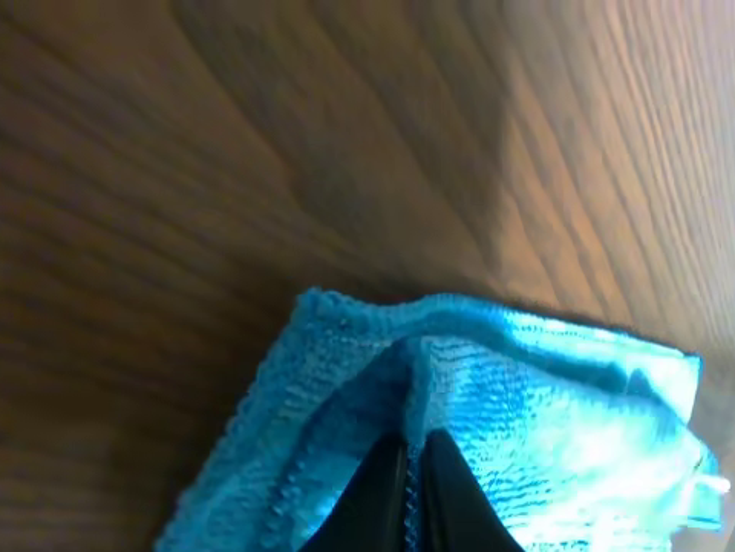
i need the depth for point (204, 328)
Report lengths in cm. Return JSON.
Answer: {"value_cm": 7.9}
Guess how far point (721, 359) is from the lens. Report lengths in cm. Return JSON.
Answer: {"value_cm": 32.4}
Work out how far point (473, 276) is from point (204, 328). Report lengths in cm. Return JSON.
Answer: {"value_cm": 6.4}
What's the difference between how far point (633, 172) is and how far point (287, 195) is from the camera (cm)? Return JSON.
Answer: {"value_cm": 7.6}
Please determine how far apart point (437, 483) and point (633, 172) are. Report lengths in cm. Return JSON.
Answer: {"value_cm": 13.3}
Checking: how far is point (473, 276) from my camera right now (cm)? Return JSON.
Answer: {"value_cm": 11.8}
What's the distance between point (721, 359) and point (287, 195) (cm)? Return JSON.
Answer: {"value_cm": 36.2}
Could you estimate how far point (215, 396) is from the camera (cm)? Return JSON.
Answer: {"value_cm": 8.4}
